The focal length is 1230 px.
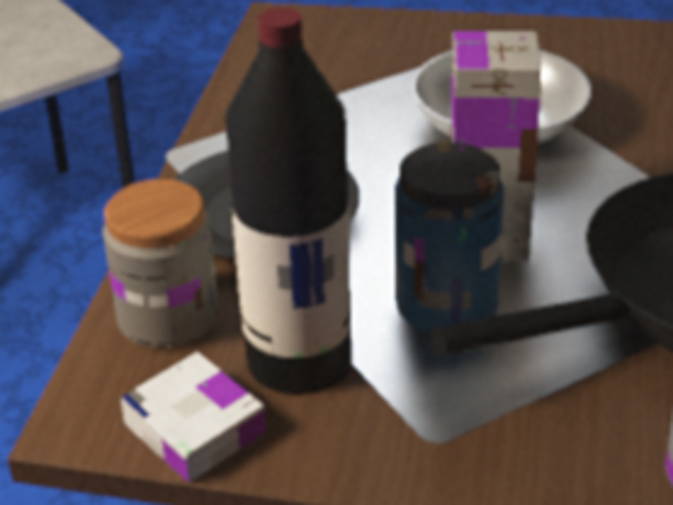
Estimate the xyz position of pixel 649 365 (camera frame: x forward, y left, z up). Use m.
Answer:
(1.010, -0.246, -0.088)

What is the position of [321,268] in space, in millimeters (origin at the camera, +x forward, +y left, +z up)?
(918, 11, -11)

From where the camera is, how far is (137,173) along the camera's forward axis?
2.775 m

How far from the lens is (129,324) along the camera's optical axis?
1022 millimetres

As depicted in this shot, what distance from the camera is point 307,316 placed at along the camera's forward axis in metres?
0.940

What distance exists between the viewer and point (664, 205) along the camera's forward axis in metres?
1.141

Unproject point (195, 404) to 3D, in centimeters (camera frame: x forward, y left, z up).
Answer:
(94.1, 10.7, -11.5)

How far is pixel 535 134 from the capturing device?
103.6 cm

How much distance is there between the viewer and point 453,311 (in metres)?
1.016

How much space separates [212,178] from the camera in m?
1.216

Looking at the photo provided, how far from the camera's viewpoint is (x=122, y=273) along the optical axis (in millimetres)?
989

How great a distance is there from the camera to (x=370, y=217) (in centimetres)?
117.5
